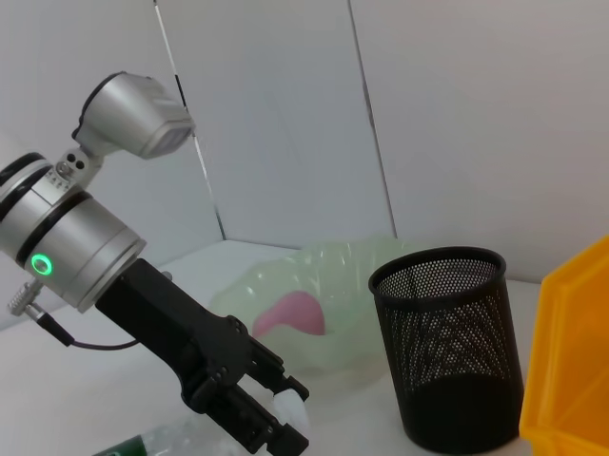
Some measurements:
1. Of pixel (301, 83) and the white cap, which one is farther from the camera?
pixel (301, 83)
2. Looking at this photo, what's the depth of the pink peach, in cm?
~49.8 centimetres
